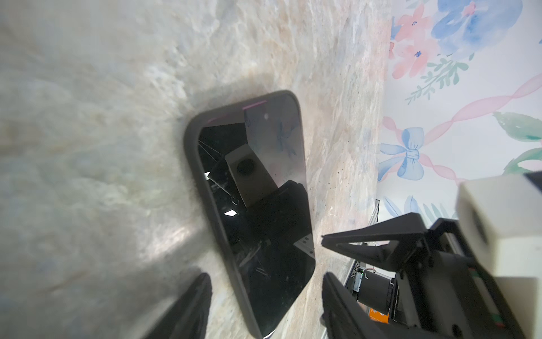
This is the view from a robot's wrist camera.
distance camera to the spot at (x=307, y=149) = 172 mm
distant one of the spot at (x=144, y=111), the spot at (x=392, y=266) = The spot at (x=392, y=266)
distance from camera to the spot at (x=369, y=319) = 64 mm
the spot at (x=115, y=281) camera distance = 66 mm
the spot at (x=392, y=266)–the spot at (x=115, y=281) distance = 213 mm
